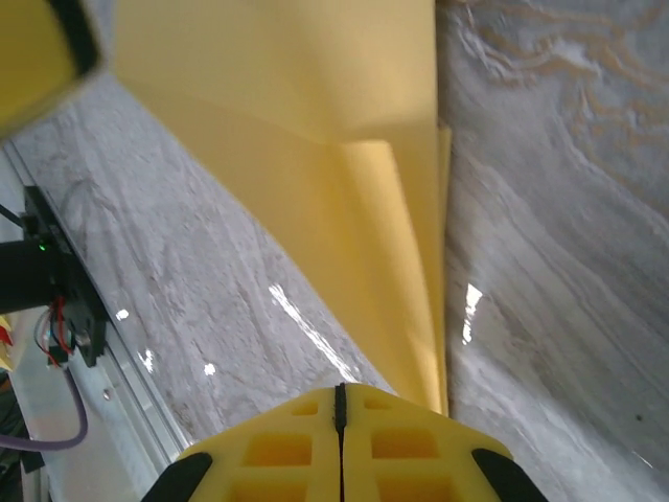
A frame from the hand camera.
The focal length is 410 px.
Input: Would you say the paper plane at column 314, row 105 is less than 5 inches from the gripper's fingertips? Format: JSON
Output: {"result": true}
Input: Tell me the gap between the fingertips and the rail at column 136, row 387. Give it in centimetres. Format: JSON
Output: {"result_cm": 26}
